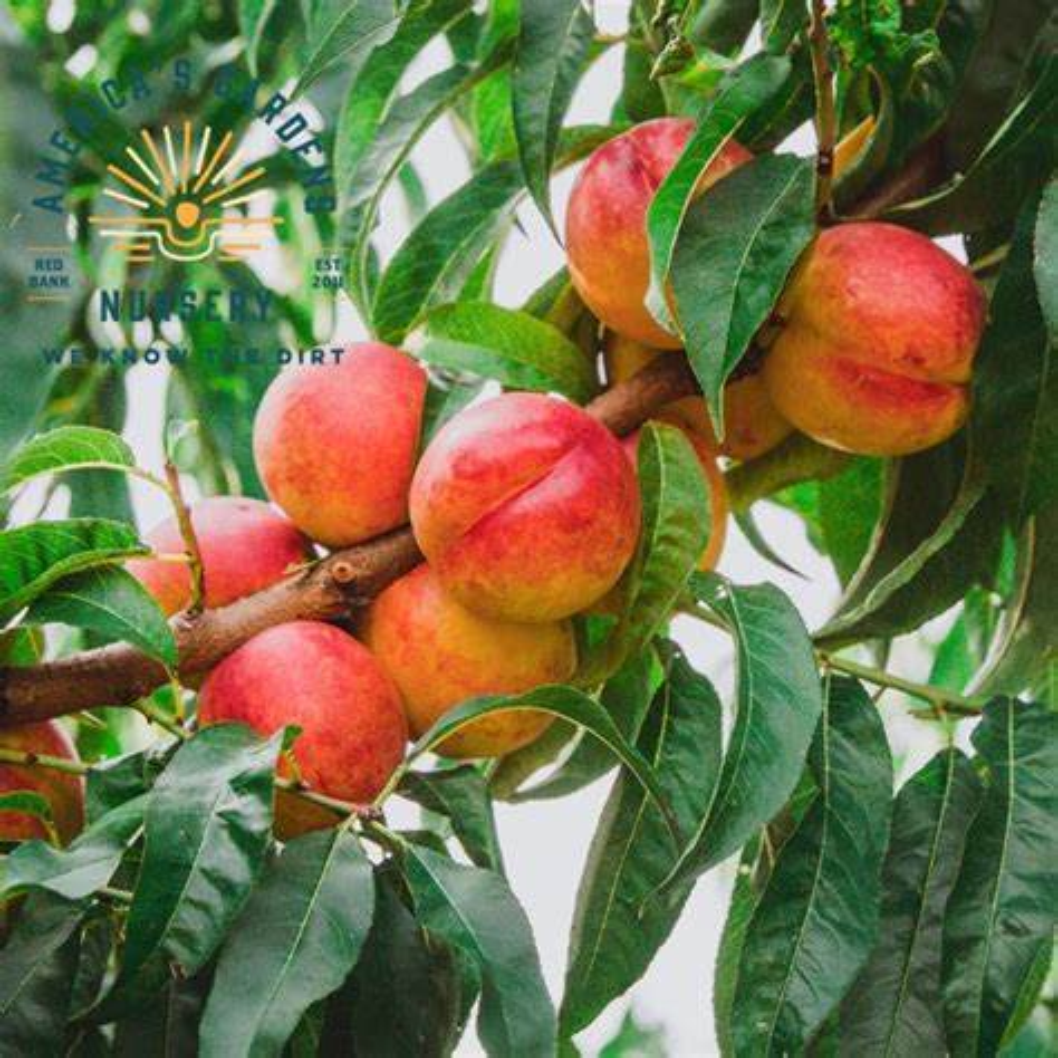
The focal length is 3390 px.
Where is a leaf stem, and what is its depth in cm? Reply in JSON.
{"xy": [188, 539], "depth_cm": 99.9}
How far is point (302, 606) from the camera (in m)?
1.032
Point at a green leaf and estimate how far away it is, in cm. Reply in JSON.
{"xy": [641, 849], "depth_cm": 99.4}
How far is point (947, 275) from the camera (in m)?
1.031
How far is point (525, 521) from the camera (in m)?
1.006
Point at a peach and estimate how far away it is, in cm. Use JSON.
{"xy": [876, 342], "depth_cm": 102.5}
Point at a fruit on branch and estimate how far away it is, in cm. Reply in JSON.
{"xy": [525, 507], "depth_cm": 100.8}
